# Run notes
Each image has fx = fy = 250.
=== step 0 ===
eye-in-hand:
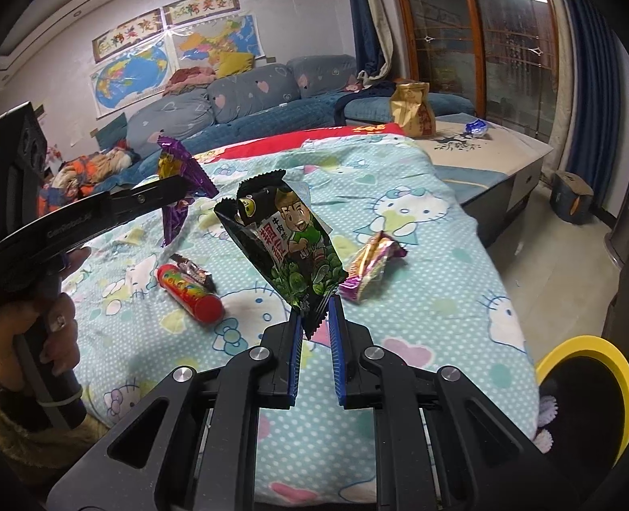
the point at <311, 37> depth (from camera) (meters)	2.23
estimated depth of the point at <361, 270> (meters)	0.20
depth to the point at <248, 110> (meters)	2.15
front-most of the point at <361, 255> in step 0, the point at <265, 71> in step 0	point at <361, 255> in step 0
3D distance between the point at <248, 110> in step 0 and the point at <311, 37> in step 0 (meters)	1.42
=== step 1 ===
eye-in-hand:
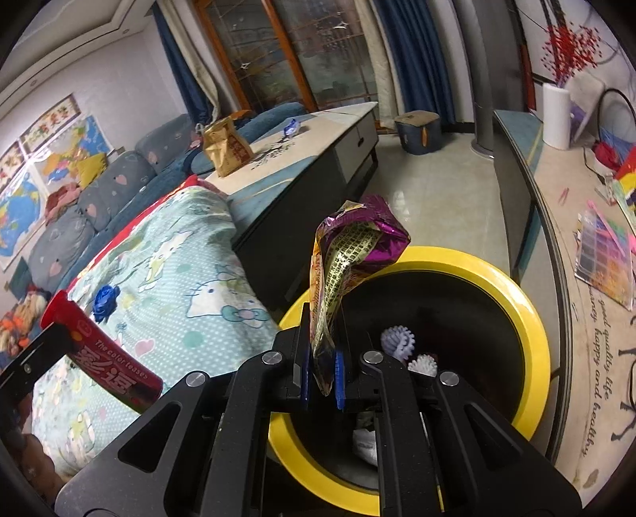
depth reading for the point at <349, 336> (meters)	0.09
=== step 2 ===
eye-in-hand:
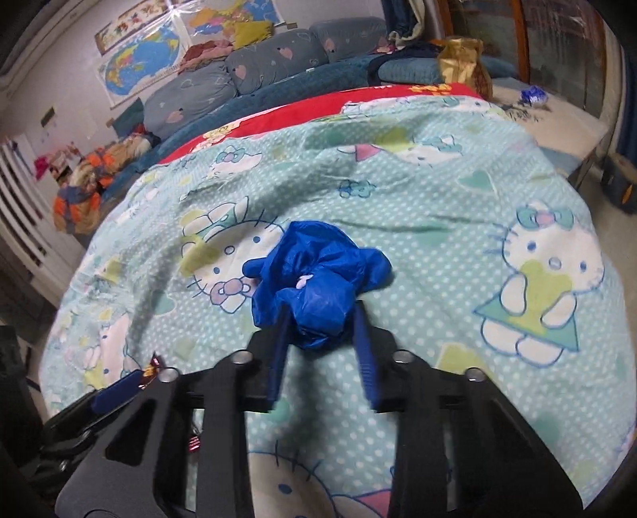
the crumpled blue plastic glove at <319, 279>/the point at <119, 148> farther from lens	point at <119, 148>
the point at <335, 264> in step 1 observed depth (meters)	0.08
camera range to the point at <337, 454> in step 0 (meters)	0.11
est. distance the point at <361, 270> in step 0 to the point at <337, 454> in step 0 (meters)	0.14
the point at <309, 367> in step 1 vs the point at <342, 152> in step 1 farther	point at <342, 152> in step 1
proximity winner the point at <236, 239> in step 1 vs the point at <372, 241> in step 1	point at <372, 241> in step 1
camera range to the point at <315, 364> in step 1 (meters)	0.08
